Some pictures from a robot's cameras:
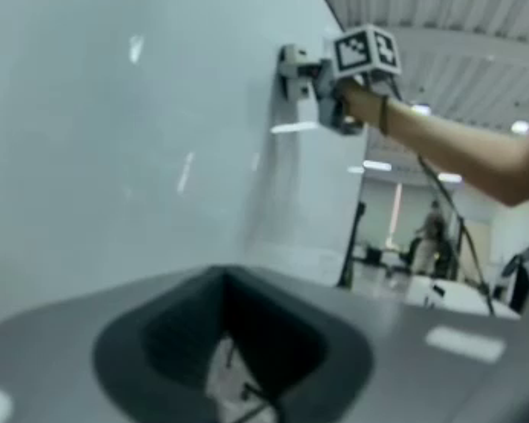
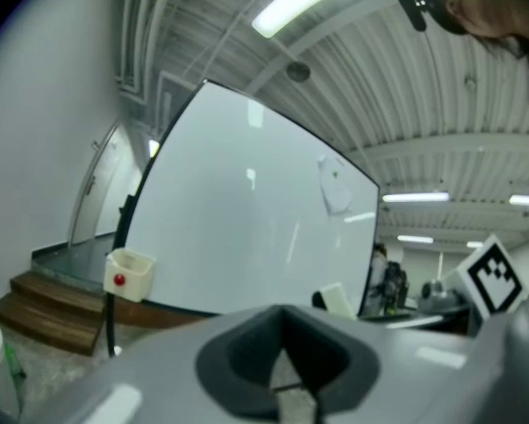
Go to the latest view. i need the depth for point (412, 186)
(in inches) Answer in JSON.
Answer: {"answer_in": 82.3}
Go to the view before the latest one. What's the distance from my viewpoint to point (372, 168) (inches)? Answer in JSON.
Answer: {"answer_in": 196.7}
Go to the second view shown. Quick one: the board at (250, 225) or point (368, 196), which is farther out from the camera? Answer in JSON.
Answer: {"answer": "point (368, 196)"}
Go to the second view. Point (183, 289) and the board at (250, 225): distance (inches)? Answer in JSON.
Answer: {"answer_in": 12.6}
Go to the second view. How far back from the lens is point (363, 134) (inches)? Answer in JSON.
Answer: {"answer_in": 69.2}
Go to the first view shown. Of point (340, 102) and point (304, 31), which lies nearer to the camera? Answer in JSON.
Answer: {"answer": "point (340, 102)"}
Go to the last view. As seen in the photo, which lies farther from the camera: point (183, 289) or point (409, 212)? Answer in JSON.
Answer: {"answer": "point (409, 212)"}
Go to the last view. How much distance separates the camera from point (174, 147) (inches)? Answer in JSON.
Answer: {"answer_in": 19.3}
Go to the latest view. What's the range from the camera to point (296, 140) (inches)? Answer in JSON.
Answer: {"answer_in": 26.8}
